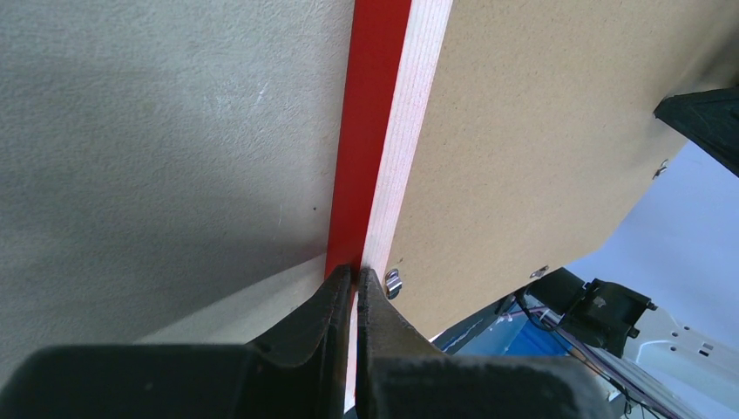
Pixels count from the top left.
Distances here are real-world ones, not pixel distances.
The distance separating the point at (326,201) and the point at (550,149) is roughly 14.2 cm.
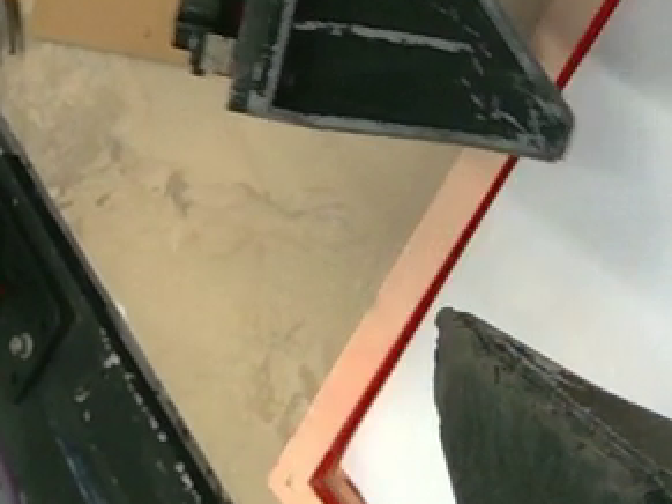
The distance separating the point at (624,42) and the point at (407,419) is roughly 14.3 cm.
